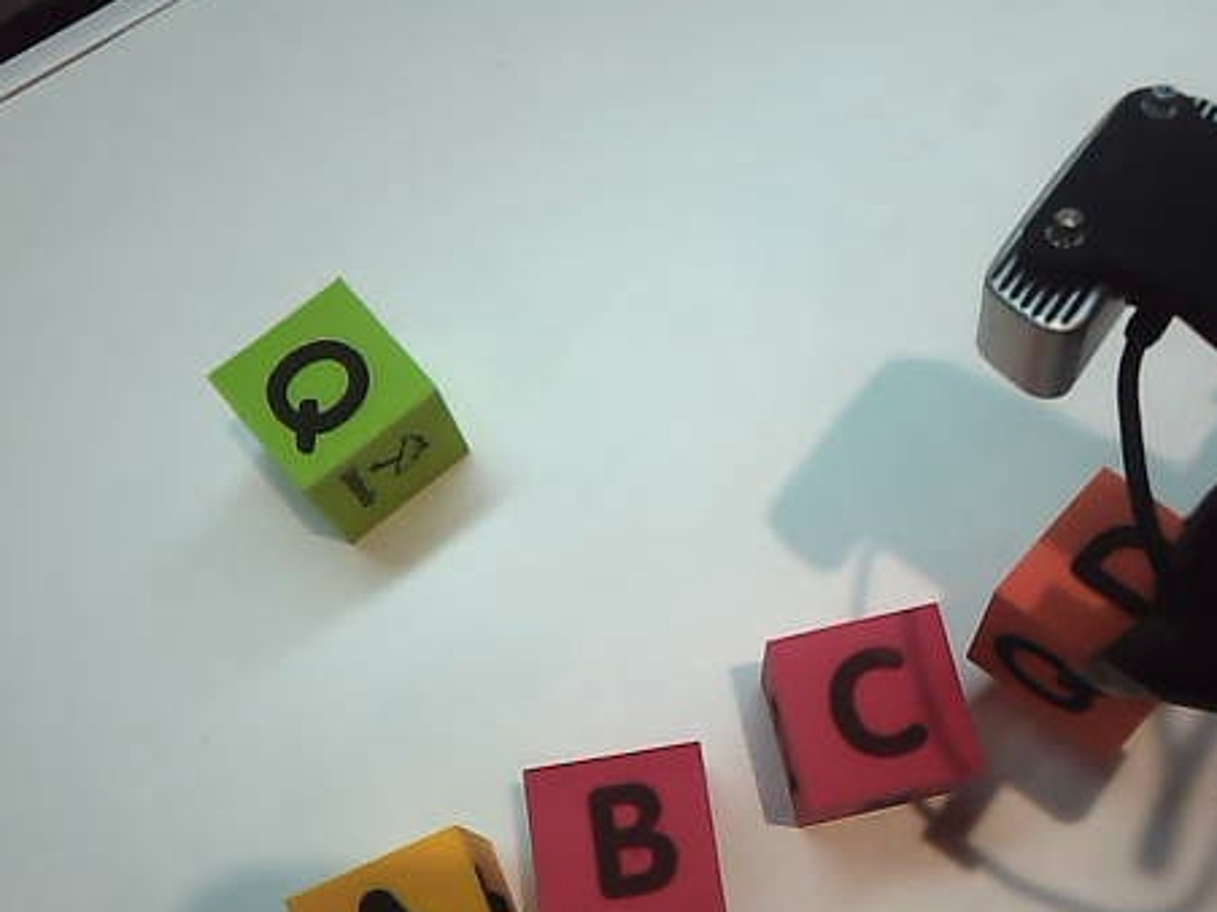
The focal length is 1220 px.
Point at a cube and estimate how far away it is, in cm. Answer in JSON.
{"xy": [864, 694], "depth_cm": 34.5}
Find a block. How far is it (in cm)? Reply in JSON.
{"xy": [330, 392], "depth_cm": 37.5}
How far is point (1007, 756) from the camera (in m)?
0.39
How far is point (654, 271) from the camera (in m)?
0.44
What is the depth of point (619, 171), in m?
0.45
